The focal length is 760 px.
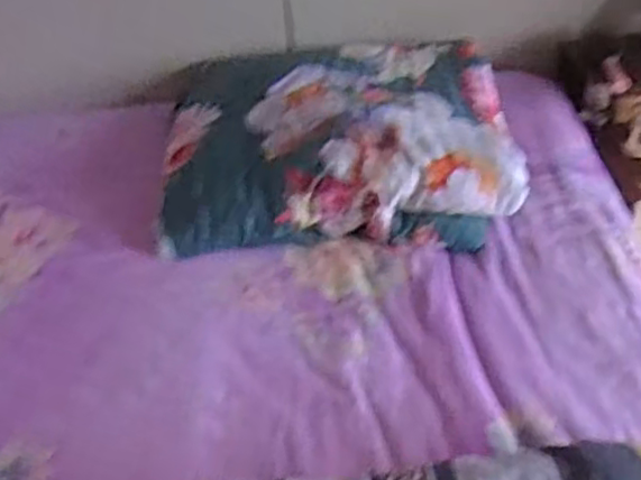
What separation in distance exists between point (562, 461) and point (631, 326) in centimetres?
32.8

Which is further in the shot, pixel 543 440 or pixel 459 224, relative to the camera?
pixel 459 224

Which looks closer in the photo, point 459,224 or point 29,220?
point 459,224

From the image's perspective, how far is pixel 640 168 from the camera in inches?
50.83

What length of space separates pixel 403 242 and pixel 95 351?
0.445 m

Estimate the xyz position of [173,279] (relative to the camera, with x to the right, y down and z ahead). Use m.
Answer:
(-0.212, 0.057, 1.099)

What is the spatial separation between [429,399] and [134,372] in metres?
0.368

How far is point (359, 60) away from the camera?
4.234ft

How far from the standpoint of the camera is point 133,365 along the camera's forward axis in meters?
0.963

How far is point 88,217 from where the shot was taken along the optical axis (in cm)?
125.0

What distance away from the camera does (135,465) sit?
2.791 feet

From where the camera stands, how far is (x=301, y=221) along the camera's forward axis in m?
1.114

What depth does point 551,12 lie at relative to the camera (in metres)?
1.479

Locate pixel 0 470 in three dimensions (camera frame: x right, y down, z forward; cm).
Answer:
(-36.0, 26.0, 86.7)

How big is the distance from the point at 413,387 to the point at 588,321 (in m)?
0.251

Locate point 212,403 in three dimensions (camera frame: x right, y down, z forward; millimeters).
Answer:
(-129, 195, 911)

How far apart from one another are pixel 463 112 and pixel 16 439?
2.527 feet

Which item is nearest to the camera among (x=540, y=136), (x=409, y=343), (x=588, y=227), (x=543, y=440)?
(x=543, y=440)

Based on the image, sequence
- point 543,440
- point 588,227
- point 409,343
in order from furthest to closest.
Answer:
point 588,227 → point 409,343 → point 543,440

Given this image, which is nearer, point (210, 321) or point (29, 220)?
point (210, 321)

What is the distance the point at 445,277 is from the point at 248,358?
0.287 meters

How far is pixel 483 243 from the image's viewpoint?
1.087 metres

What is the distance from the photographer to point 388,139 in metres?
1.102
